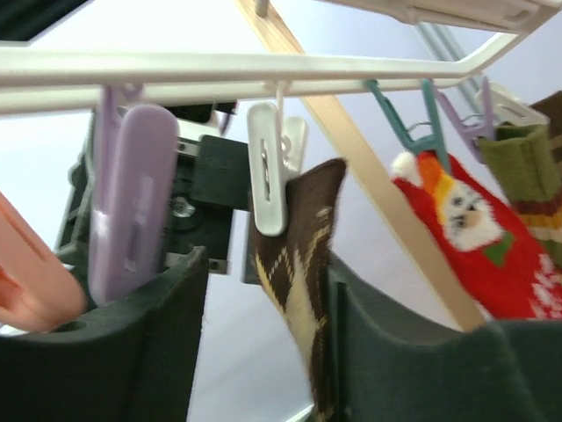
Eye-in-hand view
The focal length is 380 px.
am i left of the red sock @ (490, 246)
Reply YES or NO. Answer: YES.
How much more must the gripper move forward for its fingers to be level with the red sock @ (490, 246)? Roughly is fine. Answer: Around 0.04 m.
